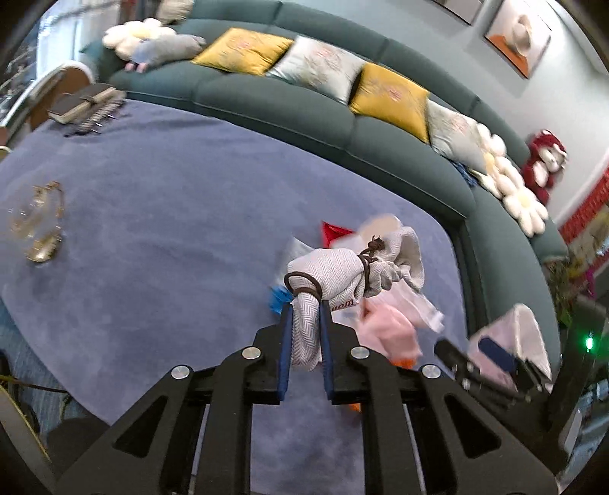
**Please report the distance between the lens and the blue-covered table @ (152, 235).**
approx. 267 mm

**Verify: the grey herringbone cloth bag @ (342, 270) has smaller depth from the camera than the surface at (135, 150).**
yes

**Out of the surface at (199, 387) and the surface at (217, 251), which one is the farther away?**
the surface at (217, 251)

